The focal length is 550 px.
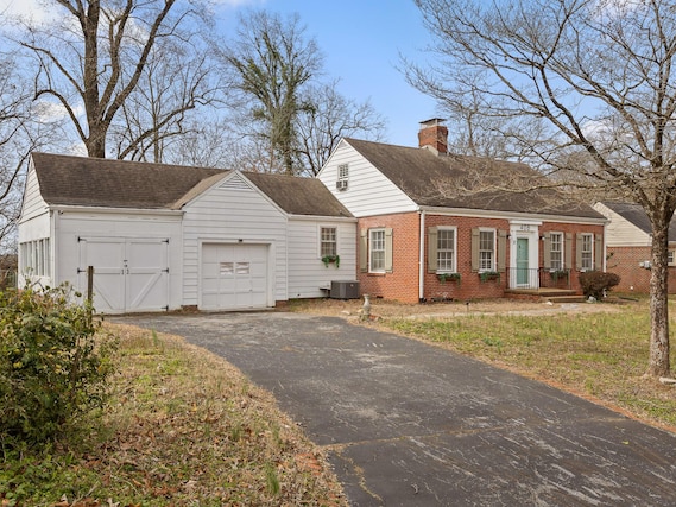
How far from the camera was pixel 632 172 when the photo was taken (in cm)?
749

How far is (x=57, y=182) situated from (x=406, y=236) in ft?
34.4

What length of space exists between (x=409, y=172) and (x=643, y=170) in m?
12.8

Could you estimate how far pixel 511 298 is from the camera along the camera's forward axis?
1970cm

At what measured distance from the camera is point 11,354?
12.2ft

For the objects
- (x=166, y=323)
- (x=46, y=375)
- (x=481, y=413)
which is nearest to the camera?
(x=46, y=375)

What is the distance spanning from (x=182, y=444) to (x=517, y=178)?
6.35m

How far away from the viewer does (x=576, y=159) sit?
26.3 feet

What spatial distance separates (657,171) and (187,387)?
250 inches

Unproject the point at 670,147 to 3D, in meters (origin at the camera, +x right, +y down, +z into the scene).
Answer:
(4.40, -1.40, 7.40)

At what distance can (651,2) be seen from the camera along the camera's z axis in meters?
7.33

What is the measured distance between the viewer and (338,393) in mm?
6954

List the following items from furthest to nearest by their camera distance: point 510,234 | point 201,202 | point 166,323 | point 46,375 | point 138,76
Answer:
point 138,76 → point 510,234 → point 201,202 → point 166,323 → point 46,375

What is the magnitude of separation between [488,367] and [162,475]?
5973 mm

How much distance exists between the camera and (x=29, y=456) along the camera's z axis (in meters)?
3.71

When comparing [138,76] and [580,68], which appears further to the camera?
[138,76]

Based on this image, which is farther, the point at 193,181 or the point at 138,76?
the point at 138,76

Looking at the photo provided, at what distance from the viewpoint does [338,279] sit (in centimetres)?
1939

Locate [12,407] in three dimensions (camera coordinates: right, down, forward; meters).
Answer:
(-2.16, 1.02, 3.64)

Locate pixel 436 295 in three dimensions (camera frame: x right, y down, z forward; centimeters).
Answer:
(321, 136, 1812)

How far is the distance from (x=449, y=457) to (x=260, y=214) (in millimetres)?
12365

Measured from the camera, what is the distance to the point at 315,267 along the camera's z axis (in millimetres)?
18927

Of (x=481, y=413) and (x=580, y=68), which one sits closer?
(x=481, y=413)
